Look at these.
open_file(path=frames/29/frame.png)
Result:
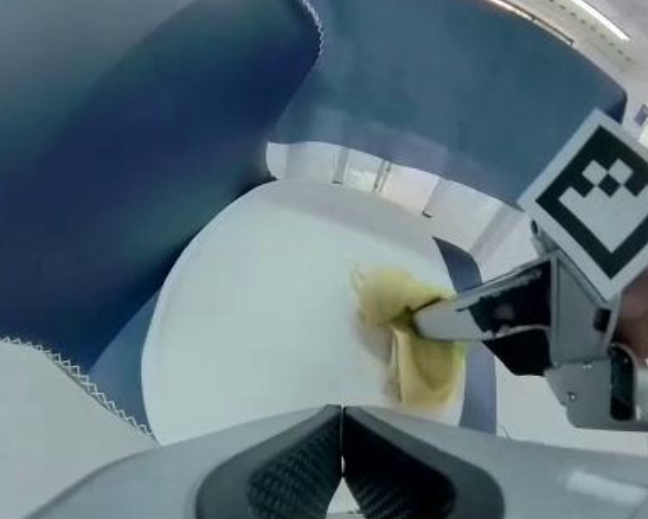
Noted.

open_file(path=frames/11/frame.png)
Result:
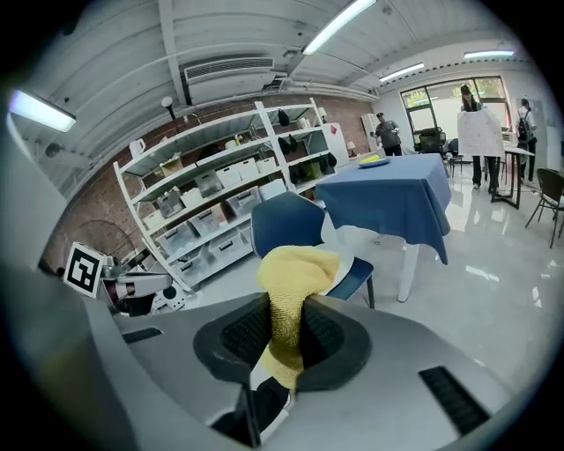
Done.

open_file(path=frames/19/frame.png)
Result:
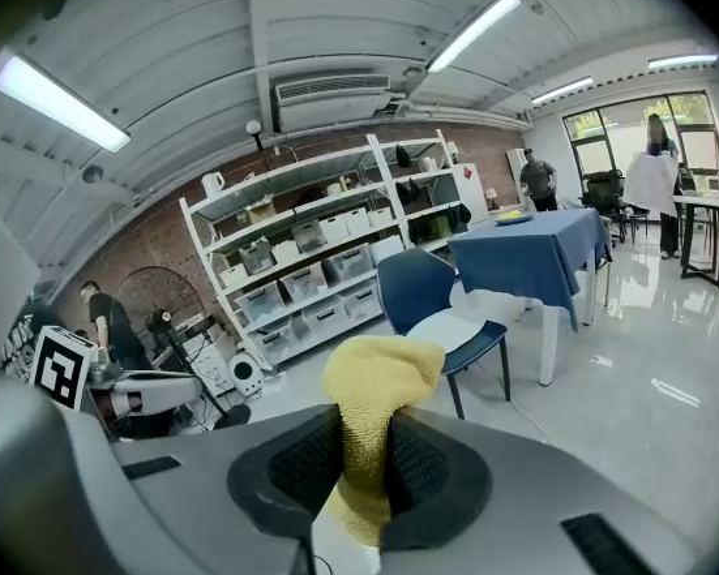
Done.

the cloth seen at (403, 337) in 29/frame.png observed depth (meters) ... 0.199
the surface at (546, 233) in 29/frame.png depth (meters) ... 0.095
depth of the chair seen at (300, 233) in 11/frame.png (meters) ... 0.767
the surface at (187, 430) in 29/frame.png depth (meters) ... 0.145
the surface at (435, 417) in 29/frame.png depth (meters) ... 0.177
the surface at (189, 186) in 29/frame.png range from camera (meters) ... 0.245
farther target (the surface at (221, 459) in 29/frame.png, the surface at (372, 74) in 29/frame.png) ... surface at (372, 74) in 29/frame.png
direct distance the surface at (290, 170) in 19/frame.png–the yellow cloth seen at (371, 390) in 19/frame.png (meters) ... 2.103
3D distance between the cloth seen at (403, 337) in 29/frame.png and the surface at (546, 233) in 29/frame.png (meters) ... 0.136
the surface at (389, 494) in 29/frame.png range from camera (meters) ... 0.066
